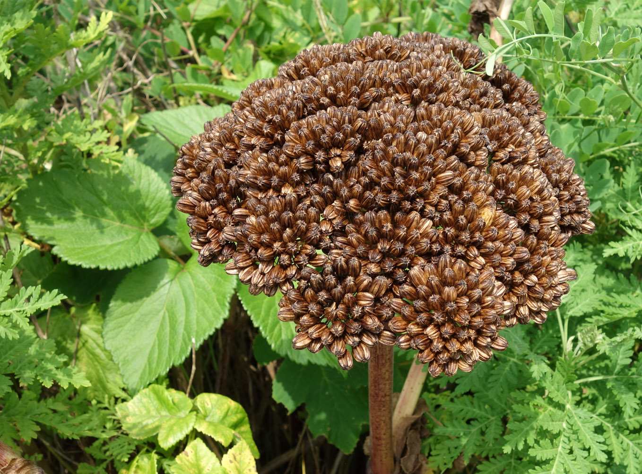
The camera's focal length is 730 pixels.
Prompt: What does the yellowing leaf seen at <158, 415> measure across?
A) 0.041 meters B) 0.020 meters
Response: A) 0.041 meters

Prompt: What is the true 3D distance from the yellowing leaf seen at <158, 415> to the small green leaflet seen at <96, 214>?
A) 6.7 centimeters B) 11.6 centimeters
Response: B) 11.6 centimeters

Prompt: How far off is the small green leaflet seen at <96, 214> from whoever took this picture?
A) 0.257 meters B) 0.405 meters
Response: B) 0.405 meters

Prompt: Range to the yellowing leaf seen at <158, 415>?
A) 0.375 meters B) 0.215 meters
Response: A) 0.375 meters

